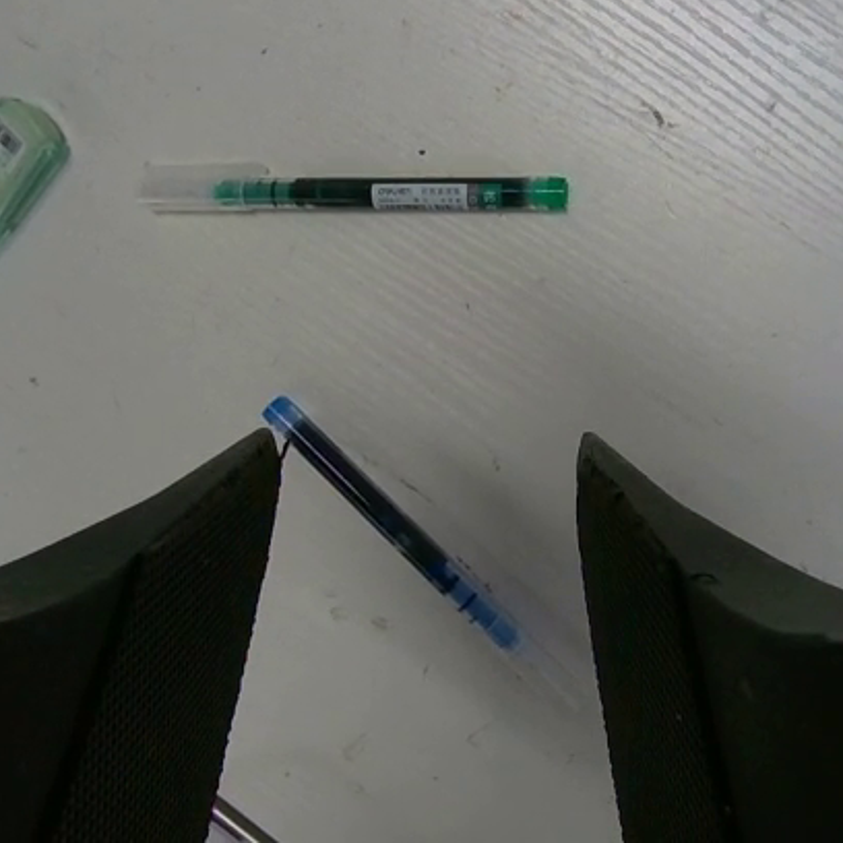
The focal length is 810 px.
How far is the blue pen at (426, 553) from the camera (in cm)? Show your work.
Physical size ≈ 11.5 cm
Edges: (269, 404), (519, 642)
Size in the image = sqrt((519 - 269)^2 + (642 - 404)^2) = 345 px
Depth = focal length * physical size / size in the image = 810 * 11.5 / 345 = 27.0 cm
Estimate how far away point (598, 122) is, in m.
0.23
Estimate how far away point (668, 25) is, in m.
0.23
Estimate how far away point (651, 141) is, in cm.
23.1
